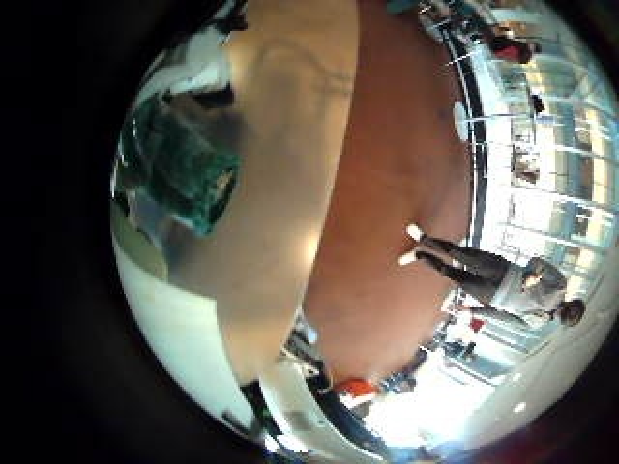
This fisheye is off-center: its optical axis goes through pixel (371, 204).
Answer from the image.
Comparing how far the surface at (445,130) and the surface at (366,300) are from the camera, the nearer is the surface at (366,300).
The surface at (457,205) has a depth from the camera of 2.0 m.
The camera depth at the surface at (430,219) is 1.6 m.
